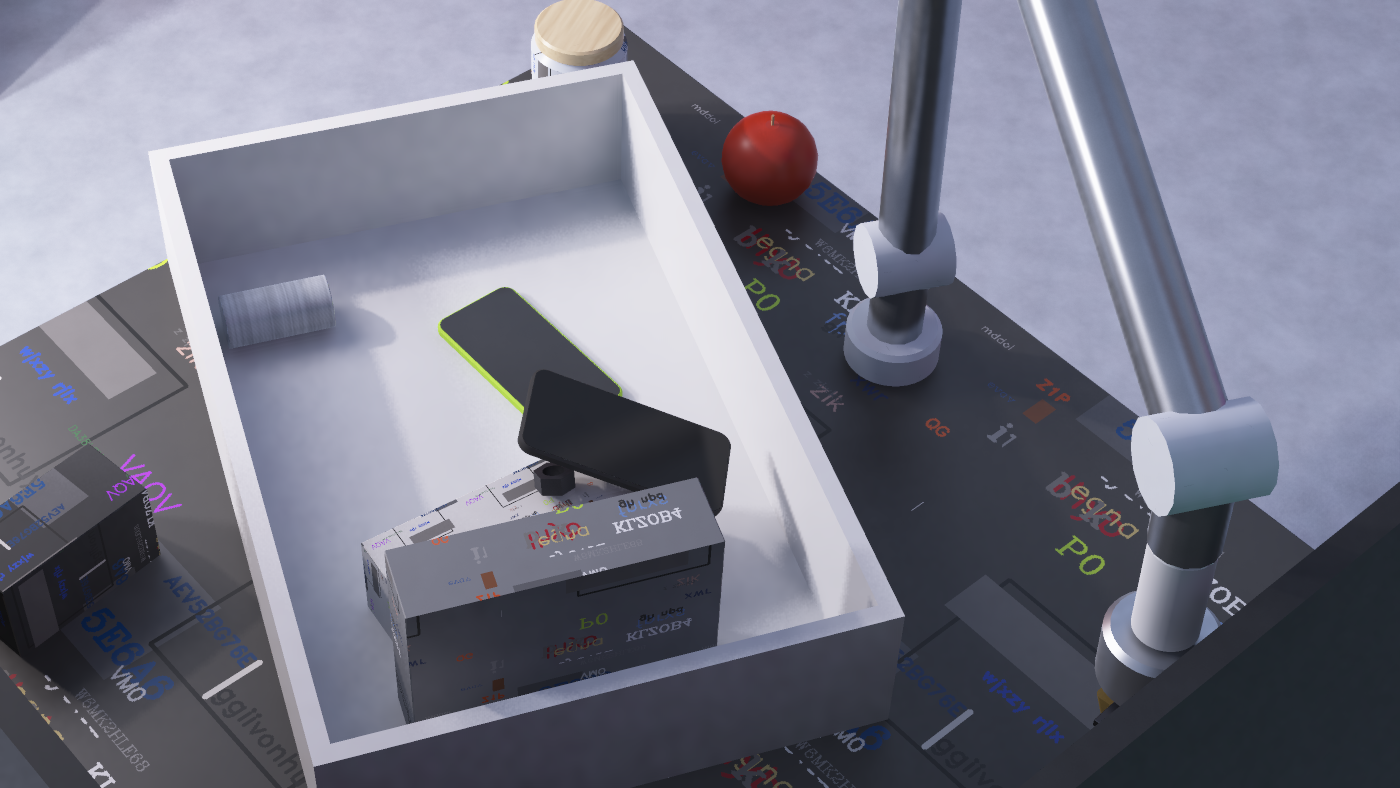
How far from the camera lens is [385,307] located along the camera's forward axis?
6.297ft

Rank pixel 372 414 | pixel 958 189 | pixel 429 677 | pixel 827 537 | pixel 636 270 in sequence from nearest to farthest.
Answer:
pixel 429 677, pixel 827 537, pixel 372 414, pixel 636 270, pixel 958 189

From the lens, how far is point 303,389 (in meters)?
1.856

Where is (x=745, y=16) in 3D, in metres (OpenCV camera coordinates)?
(0.062, -0.511, 3.208)

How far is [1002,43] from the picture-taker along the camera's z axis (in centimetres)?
318.8

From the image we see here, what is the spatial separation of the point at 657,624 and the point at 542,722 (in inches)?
4.49

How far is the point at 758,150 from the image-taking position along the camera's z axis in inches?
77.46

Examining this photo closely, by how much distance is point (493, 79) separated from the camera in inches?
122.07

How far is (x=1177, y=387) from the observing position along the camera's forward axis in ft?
4.392

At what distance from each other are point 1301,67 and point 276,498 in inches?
73.45

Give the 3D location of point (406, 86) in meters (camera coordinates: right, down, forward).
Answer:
(-0.382, -0.400, 3.085)

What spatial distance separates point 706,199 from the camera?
2.024m

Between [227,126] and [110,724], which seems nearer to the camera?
[110,724]

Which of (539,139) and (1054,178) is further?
(1054,178)

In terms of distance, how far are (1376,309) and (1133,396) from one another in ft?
1.149

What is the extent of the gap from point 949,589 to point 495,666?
36.7cm

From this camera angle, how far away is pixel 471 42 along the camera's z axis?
124.02 inches

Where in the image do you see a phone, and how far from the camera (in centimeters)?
(619, 438), 170.8 centimeters
